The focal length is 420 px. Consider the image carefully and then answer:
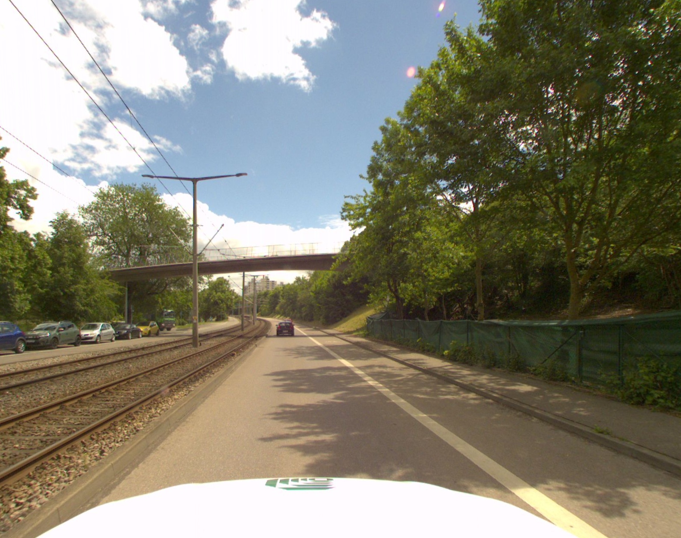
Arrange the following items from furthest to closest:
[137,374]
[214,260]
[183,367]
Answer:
[214,260]
[183,367]
[137,374]

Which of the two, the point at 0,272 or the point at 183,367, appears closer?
the point at 183,367

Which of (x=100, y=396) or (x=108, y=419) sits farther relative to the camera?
(x=100, y=396)

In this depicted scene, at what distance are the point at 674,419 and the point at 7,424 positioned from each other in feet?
31.7

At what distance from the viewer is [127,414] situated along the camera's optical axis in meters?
6.76

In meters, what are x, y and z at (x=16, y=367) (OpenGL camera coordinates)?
(-10.84, -3.18, -12.48)

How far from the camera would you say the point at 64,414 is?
6831mm

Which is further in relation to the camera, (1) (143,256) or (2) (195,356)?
(1) (143,256)

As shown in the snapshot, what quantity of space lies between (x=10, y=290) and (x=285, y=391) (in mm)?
20956

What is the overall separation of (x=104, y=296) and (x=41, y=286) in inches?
198

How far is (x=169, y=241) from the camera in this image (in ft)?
158

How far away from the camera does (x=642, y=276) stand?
944 inches

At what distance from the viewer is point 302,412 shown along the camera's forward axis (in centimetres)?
684

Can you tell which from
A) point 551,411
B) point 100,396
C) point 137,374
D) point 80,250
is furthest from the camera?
point 80,250

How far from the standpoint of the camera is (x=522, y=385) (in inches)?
361

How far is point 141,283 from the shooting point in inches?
1857

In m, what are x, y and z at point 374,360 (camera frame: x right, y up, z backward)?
(1.23, -3.55, -16.27)

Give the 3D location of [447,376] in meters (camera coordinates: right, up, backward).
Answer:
(2.69, -2.74, -10.87)

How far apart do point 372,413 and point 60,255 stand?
106 ft

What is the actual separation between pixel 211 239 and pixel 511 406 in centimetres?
2061

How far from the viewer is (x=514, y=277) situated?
3269 centimetres

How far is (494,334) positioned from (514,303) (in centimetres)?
2194

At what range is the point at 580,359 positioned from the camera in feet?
29.0
